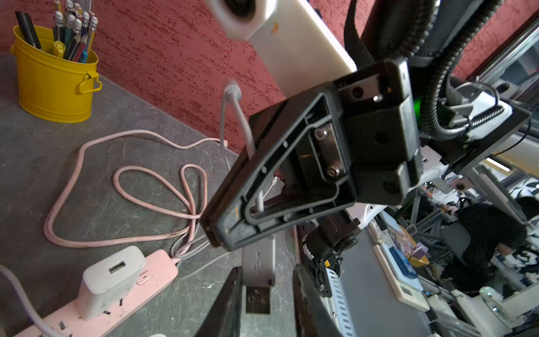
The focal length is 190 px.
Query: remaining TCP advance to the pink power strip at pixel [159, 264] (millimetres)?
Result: 112
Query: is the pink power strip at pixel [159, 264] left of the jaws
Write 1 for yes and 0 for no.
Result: 1
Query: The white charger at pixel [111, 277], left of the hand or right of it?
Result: left
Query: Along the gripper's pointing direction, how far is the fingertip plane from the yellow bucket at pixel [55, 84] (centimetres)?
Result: 27.0
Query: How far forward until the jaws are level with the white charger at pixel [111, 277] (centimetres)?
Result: 5.1
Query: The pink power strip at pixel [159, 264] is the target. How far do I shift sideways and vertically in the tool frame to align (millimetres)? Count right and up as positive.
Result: -148, -139
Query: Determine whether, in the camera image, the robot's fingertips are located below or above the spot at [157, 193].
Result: below
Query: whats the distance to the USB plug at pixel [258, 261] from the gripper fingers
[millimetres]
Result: 10
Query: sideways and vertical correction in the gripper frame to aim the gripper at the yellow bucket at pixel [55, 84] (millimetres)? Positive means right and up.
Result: -346, 62
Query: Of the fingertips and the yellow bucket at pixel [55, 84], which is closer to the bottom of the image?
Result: the fingertips
